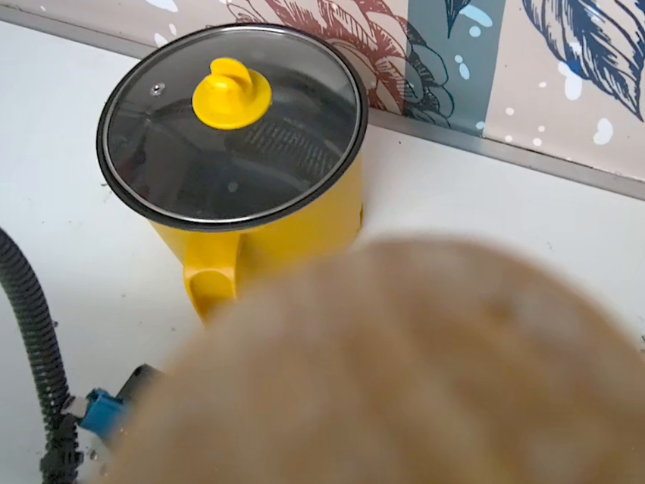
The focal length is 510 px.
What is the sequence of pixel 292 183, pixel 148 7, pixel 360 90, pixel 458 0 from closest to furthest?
pixel 292 183, pixel 360 90, pixel 458 0, pixel 148 7

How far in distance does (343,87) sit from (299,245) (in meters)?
0.108

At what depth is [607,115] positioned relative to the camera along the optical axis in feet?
1.409

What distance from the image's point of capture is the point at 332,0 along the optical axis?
0.471 m

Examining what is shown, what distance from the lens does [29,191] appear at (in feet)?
1.674

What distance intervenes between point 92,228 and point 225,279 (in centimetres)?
22.1

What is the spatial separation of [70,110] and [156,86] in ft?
0.728

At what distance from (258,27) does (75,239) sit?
0.750ft

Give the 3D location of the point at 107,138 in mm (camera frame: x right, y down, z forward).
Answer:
(-132, -63, 359)

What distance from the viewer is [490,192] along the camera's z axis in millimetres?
450

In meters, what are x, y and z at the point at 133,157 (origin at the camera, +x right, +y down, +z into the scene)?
(-0.113, -0.050, 0.348)

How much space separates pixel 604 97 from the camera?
418 mm

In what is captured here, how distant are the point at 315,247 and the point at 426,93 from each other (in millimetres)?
223

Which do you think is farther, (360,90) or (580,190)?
(580,190)

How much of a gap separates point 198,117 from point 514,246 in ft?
0.874

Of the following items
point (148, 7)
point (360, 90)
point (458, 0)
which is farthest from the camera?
point (148, 7)

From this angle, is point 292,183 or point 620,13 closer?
point 292,183

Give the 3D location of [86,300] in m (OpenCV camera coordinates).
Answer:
(-0.177, 0.041, 0.449)

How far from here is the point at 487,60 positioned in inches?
17.43

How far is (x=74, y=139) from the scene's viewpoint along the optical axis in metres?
0.535

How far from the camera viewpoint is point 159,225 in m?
0.333

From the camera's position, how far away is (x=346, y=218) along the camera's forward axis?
0.388 meters
